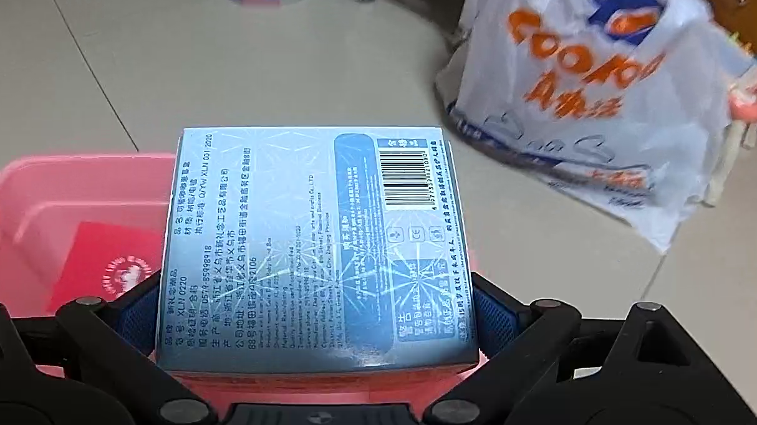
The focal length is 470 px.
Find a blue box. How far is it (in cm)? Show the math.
Pixel: (316, 248)
Endpoints: (163, 251), (467, 251)
Span in the image = 467 - 163 = 304 px
Actual span ~ 8.4 cm
Depth = focal length * actual span / span in the image = 470 * 8.4 / 304 = 13.0 cm
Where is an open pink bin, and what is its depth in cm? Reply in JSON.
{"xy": [38, 211], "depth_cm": 26.1}
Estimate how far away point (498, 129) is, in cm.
46.8
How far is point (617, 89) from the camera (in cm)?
37.4
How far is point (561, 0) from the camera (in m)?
0.379
